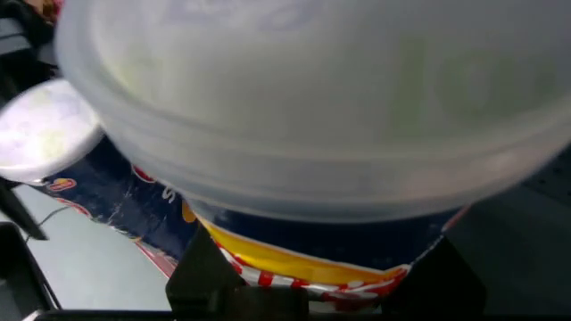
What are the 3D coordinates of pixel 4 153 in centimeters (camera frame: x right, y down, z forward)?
(-12.9, -0.3, 13.1)

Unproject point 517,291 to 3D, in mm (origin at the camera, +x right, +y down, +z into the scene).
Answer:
(214, 121, 266)

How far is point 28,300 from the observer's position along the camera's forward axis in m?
0.45

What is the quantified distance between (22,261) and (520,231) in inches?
28.44

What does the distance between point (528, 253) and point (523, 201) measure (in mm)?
55

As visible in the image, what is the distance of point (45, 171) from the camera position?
139 mm

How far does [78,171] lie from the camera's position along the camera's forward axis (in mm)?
151

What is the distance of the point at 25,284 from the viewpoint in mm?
463

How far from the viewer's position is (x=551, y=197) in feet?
0.98

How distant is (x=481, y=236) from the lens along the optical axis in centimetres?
29.6

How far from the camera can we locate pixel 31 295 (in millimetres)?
453

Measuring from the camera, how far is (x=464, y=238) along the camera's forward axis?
0.974 ft

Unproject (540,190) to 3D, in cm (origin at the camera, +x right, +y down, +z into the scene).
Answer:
(26.8, 3.1, 30.4)

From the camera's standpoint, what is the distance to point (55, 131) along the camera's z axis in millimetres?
141
